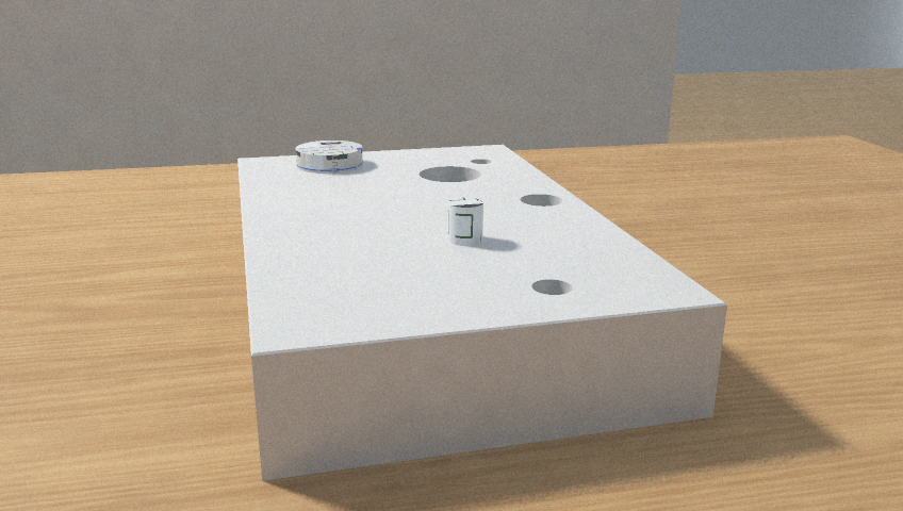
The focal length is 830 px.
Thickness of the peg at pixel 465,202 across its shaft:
1 cm
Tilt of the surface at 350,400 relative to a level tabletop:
90°
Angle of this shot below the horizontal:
20°
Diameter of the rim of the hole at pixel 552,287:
1 cm
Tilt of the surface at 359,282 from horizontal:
0°
